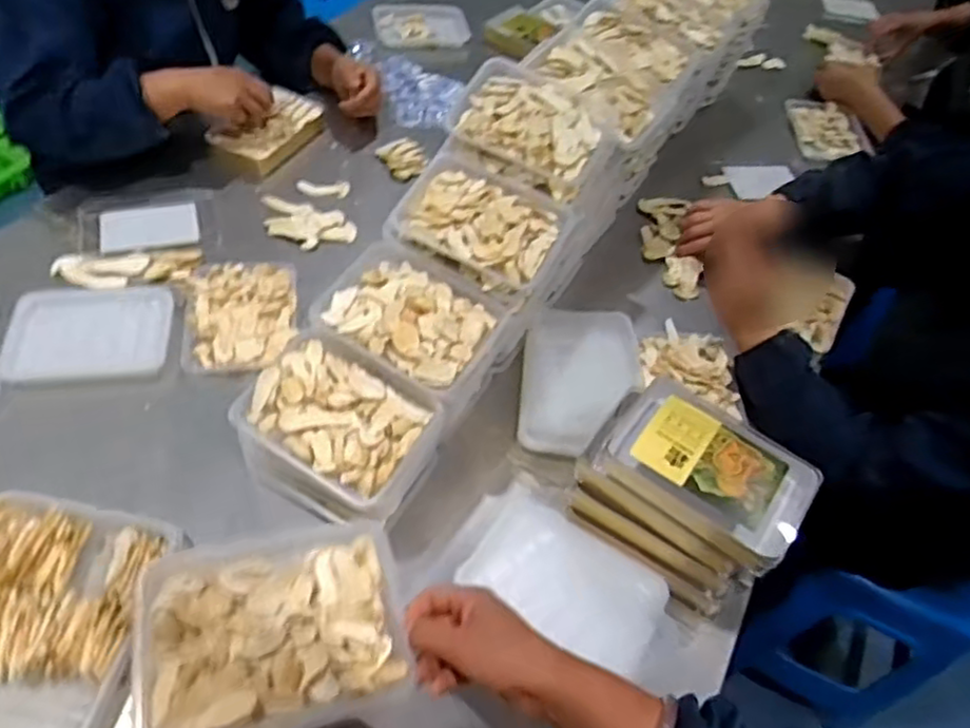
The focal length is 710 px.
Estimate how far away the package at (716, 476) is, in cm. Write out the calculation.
Opposite edges: (615, 410), (797, 530)
Physical size ≈ 21.0 cm
Apparent size = √((797 − 615)² + (530 − 410)²) = 218 px
Depth = focal length × physical size / apparent size = 710 × 21.0 / 218 = 68.4 cm
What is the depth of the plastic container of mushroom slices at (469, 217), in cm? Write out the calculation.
Opposite edges: (412, 184), (555, 269)
Physical size ≈ 19.2 cm
Apparent size = √((555 − 412)² + (269 − 184)²) = 166 px
Depth = focal length × physical size / apparent size = 710 × 19.2 / 166 = 82.1 cm
